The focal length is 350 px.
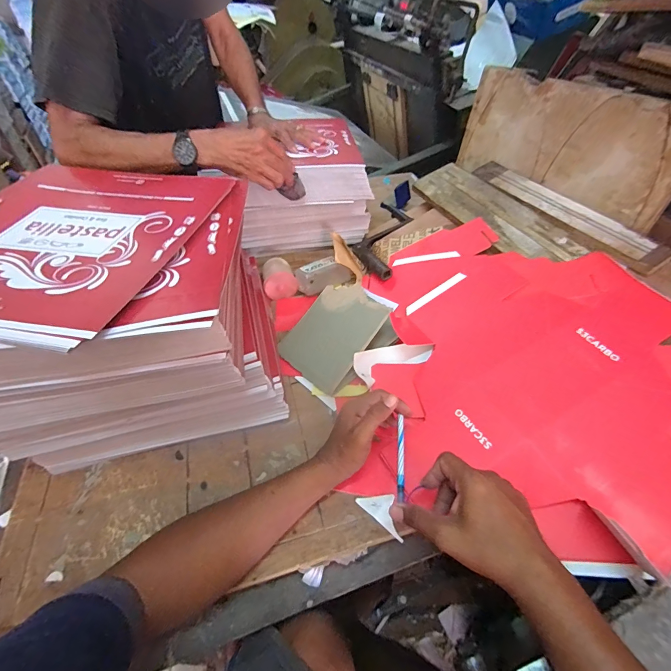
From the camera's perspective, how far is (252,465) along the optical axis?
48.4cm

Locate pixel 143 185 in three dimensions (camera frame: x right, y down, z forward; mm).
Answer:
(-289, -225, 531)

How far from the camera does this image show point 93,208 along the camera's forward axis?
493 mm

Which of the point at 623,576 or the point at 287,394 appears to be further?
the point at 287,394

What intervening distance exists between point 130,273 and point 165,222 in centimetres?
11.1

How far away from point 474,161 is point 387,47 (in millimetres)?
797

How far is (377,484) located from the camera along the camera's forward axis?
464 mm

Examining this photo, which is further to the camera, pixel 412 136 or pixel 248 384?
pixel 412 136

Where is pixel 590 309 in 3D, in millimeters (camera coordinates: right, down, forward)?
(387, -39, 537)

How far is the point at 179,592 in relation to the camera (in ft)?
1.111

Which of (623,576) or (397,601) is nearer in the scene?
(623,576)

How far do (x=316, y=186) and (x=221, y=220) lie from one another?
0.974 feet

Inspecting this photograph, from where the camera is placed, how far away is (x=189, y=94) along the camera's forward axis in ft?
2.661

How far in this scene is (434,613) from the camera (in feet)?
3.167

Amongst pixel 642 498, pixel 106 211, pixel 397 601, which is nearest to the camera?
pixel 642 498

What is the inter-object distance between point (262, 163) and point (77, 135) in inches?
11.42

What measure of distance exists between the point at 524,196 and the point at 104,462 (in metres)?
0.865

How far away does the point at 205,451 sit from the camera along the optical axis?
19.64 inches

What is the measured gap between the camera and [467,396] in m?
0.515

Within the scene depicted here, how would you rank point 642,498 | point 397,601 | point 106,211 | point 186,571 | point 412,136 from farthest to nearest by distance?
point 412,136
point 397,601
point 106,211
point 642,498
point 186,571

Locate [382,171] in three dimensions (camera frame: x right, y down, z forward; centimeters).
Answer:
(14.9, -52.2, 112.7)

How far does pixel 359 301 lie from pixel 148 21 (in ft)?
2.067

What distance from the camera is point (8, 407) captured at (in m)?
0.384
